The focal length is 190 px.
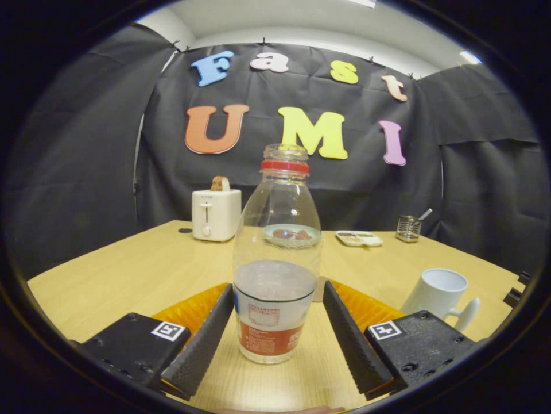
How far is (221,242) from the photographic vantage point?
516mm

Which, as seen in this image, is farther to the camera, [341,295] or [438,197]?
[438,197]

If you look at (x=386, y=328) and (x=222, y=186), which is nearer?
(x=386, y=328)

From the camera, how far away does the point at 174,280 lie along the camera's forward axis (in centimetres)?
26.9

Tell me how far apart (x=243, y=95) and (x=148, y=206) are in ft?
2.560

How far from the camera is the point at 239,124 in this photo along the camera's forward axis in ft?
2.550

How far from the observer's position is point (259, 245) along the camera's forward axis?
0.357 ft

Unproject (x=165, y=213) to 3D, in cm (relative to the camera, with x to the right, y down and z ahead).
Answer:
(-51.3, 2.7, 77.2)

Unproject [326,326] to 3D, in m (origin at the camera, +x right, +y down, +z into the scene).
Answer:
(0.065, 0.174, 0.186)

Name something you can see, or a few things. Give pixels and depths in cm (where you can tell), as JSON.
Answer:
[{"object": "upright bottle", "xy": [276, 259], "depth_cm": 10.6}, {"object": "cup", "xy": [441, 293]}]

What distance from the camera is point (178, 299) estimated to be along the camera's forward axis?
8.62 inches

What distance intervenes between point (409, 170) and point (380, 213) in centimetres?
34.9

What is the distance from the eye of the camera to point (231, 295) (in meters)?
0.130

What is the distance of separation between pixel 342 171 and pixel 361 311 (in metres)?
0.798

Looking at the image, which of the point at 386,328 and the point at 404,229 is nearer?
the point at 386,328

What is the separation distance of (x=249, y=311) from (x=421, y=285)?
0.184 m

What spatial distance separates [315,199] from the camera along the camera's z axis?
2.610 ft

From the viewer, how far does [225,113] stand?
2.537 feet
